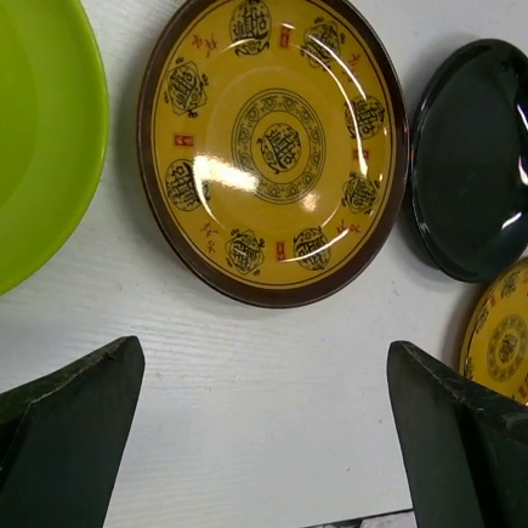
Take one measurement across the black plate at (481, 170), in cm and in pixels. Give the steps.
True span ≈ 14.6 cm
Opposite edges: (483, 40), (483, 280)
Apparent span = 280 − 40 = 240 px
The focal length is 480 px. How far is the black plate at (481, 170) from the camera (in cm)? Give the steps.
Distance from the camera = focal length × true span / apparent span = 480 × 14.6 / 240 = 29.2 cm
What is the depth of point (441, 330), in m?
0.335
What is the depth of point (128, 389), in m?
0.138
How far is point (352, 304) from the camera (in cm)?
28.5
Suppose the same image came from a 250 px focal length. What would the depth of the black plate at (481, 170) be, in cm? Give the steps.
Distance from the camera = focal length × true span / apparent span = 250 × 14.6 / 240 = 15.2 cm
